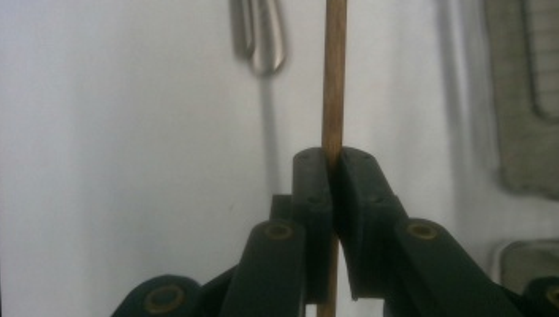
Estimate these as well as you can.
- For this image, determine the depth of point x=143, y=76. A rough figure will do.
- roughly 17 cm
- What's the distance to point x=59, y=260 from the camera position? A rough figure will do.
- roughly 17 cm
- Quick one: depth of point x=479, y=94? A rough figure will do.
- roughly 17 cm
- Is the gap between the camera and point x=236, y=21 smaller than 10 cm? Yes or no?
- no
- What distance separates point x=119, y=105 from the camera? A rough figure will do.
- roughly 17 cm
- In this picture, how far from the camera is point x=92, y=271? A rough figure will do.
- roughly 17 cm
